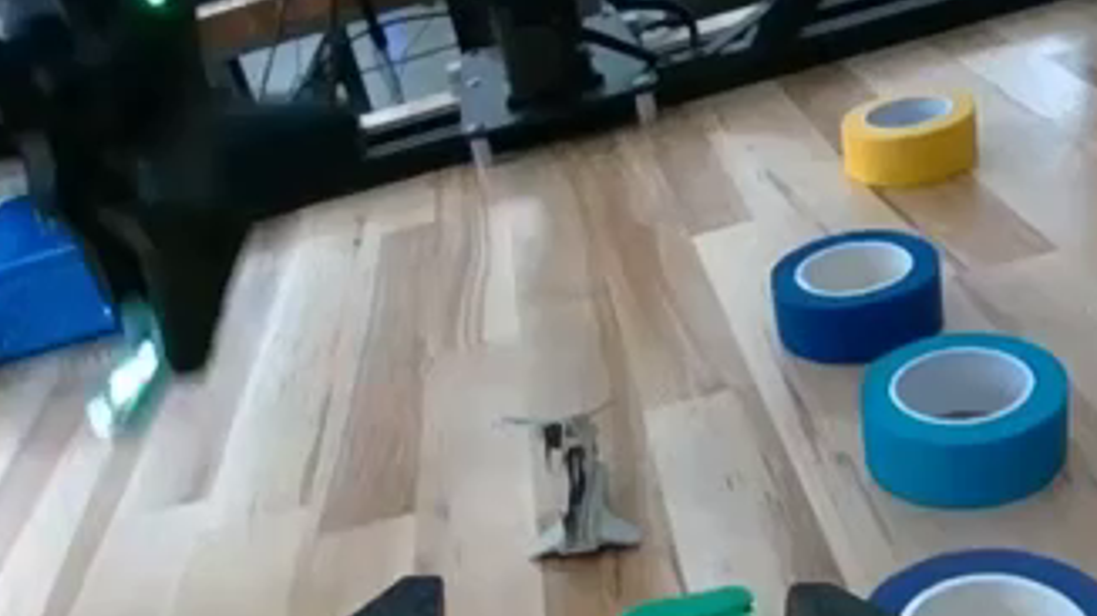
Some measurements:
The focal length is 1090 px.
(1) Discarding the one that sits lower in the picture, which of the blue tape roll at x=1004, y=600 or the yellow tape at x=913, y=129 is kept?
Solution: the yellow tape
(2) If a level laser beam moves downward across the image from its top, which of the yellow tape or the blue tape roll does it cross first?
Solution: the yellow tape
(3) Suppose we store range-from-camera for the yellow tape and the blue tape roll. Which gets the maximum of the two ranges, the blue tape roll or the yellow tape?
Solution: the yellow tape
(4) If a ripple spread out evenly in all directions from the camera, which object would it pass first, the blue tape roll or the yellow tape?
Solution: the blue tape roll
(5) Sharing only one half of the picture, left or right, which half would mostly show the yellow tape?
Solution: right
